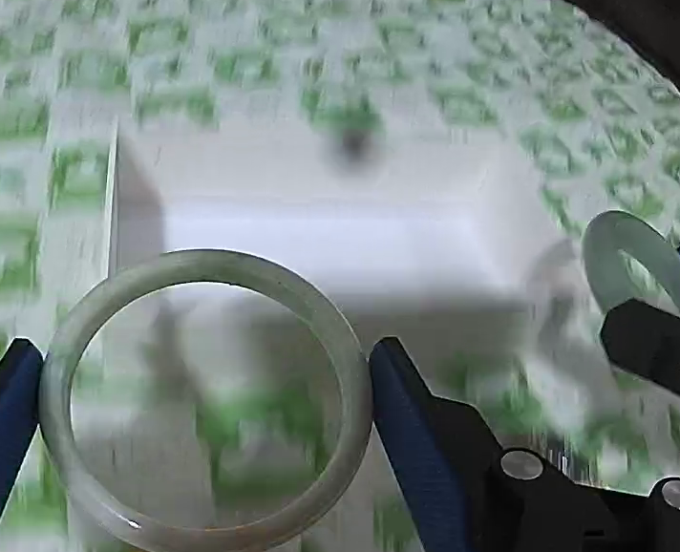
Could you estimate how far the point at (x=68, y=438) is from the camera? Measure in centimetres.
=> 10.3 centimetres.
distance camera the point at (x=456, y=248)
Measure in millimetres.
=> 289 millimetres.
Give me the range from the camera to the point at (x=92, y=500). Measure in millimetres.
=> 99 millimetres.
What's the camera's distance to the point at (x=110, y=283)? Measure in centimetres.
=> 12.2 centimetres.
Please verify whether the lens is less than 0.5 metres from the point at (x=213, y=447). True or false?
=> True.
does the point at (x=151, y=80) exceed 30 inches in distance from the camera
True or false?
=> False.
